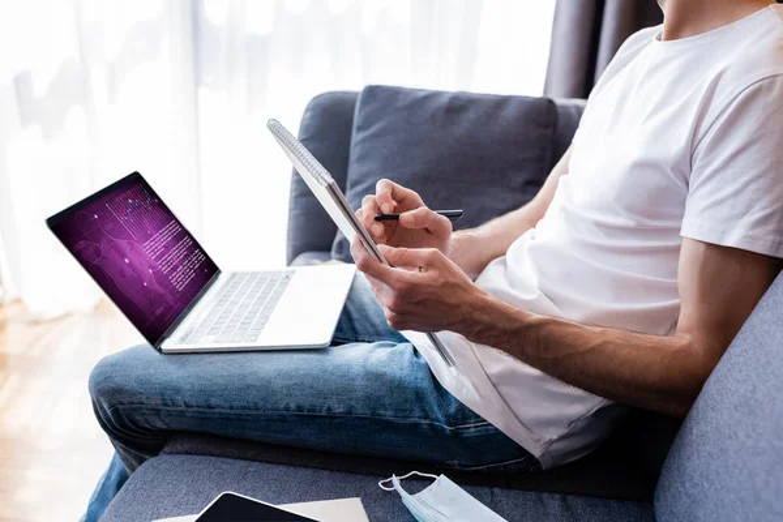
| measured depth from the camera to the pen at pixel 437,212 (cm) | 135 |
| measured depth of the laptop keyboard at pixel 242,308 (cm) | 146 |
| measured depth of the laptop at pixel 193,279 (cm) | 150 |
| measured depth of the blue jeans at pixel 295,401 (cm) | 129 |
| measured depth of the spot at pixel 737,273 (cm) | 116 |
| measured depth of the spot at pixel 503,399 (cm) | 128 |
